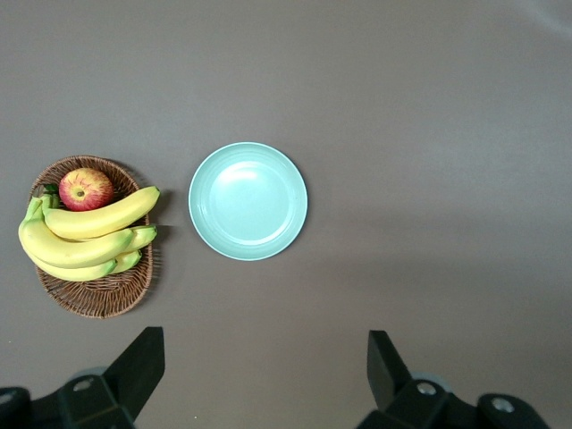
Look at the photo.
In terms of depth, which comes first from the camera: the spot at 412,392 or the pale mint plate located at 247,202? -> the spot at 412,392
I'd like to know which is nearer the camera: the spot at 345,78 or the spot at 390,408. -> the spot at 390,408
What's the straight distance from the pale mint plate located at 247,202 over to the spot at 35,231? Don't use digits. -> three hundred twenty-five millimetres
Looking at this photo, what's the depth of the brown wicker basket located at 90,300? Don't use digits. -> six hundred ten millimetres
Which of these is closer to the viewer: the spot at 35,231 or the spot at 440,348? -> the spot at 35,231
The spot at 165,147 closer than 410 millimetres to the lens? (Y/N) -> N
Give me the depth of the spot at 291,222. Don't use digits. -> five hundred ninety-three millimetres
